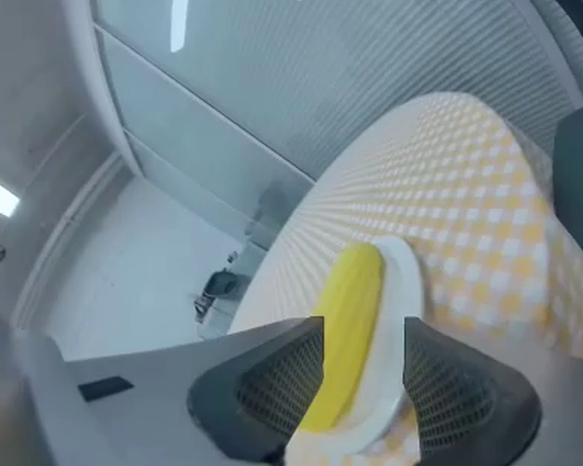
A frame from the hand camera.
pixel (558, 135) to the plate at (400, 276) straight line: 29.9 cm
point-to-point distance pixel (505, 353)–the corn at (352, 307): 10.8 cm
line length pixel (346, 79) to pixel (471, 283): 71.8 cm
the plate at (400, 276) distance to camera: 17.0 cm
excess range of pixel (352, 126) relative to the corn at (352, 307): 58.7 cm
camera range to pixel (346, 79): 60.8 cm
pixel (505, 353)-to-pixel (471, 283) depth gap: 3.6 cm
